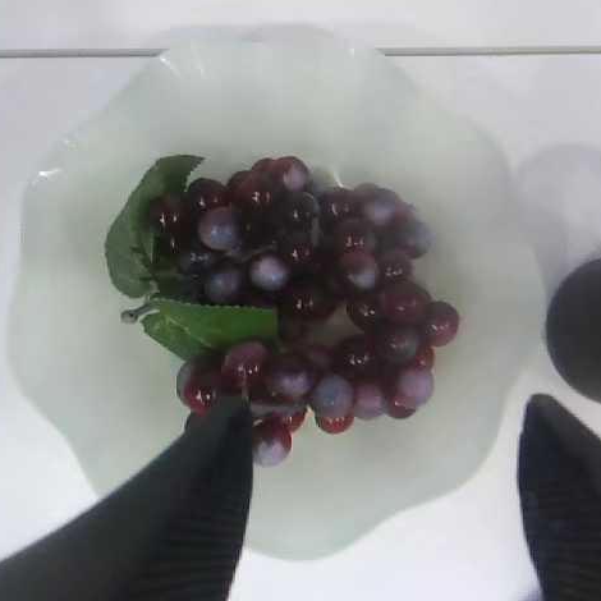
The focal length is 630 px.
(1) fingertips to the grape seen at <219, 230> under 39 centimeters? Yes or no?
Solution: yes
(2) how far do I still have to push forward to be even with the green leaf seen at <188, 329>
Solution: 12.4 centimeters
(3) To grab the green leaf seen at <188, 329>, do I steer left or right?
Solution: left
